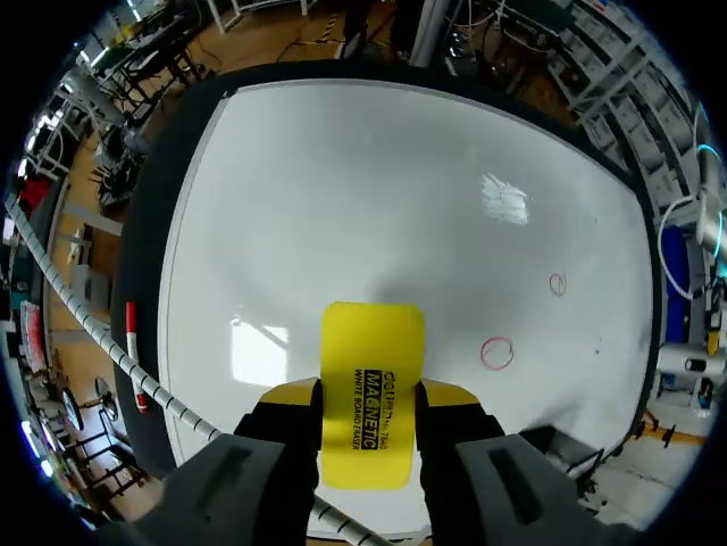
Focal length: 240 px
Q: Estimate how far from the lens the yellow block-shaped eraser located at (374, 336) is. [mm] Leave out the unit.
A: 107
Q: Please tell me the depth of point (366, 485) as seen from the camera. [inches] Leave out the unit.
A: 3.6
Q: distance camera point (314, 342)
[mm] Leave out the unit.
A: 194
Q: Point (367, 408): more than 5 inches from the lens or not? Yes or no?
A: No
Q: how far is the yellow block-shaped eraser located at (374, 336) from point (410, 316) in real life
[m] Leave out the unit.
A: 0.019
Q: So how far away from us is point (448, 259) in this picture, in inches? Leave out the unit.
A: 8.3
